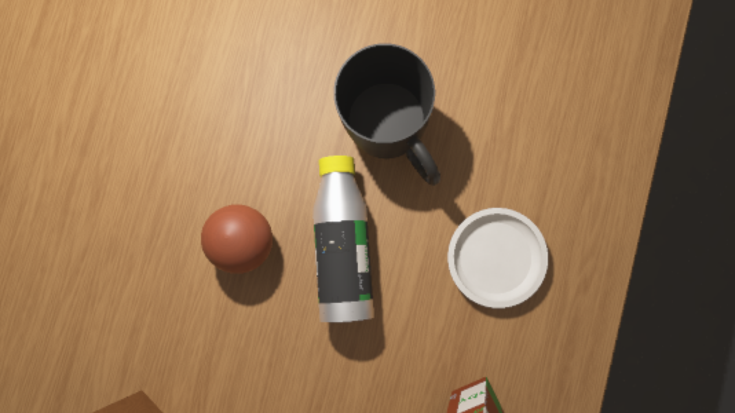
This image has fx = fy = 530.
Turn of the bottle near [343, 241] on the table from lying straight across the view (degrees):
86
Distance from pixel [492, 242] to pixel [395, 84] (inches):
6.4
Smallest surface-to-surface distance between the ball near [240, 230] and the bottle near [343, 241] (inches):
1.4
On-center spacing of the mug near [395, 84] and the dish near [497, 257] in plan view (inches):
6.0
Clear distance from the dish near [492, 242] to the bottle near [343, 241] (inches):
2.6
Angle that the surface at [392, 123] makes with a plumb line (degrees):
90
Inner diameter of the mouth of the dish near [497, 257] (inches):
2.9
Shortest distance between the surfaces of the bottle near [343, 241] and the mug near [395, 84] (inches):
0.4
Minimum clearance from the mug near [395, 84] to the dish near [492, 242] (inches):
1.7
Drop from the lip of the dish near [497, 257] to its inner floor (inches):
0.4
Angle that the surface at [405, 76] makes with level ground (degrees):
85
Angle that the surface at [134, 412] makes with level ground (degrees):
90
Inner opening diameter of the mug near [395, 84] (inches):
2.9
